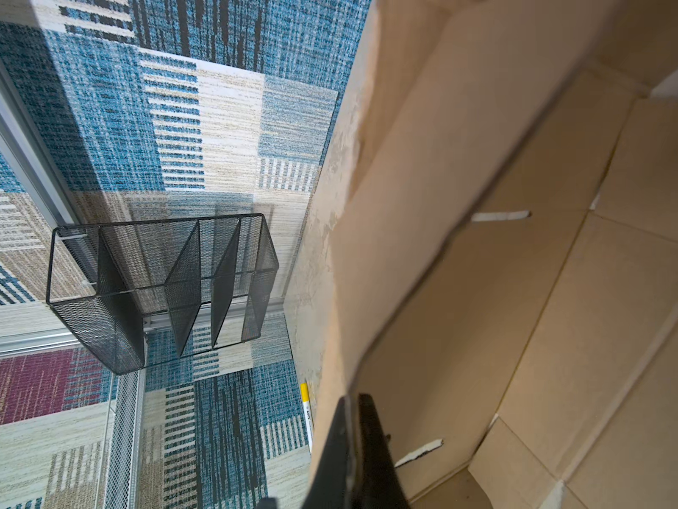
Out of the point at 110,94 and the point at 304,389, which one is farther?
the point at 304,389

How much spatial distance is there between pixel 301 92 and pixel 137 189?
1.018 ft

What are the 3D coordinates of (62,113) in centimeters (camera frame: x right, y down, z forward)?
(-34.7, -16.6, 37.8)

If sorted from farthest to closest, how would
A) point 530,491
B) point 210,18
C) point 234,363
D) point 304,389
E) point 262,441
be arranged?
point 234,363 > point 262,441 > point 304,389 > point 210,18 > point 530,491

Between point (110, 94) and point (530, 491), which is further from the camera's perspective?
point (110, 94)

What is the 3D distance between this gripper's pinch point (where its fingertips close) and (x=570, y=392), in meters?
0.152

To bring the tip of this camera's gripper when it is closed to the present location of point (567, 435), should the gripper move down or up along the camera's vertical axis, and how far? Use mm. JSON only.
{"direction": "down", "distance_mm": 52}

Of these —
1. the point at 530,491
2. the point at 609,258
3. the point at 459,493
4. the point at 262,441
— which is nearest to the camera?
the point at 609,258

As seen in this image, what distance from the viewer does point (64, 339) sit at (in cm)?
72.2

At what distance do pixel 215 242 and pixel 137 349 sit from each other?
0.265 metres

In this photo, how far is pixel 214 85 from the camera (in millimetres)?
399

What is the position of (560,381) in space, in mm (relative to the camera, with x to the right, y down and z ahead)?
(135, 73, 168)

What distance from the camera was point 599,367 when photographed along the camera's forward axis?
0.486ft

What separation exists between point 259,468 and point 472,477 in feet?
2.058

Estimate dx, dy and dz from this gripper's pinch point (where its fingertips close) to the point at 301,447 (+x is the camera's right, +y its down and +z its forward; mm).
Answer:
(-98, 409, 645)

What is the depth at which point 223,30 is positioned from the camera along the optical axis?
13.94 inches

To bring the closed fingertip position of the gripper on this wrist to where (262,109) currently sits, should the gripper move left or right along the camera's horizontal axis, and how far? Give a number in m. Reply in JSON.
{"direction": "left", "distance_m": 0.119}

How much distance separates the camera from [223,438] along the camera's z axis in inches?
27.88

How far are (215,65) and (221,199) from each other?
229 millimetres

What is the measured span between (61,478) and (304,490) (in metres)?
0.492

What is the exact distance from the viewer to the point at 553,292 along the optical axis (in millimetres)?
167

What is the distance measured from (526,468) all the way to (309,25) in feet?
1.576

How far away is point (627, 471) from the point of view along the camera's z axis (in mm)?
140

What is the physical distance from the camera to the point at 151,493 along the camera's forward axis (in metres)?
0.628

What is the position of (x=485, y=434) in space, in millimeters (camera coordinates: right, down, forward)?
(116, 132, 219)

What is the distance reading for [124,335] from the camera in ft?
1.777

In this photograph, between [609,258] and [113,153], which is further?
[113,153]
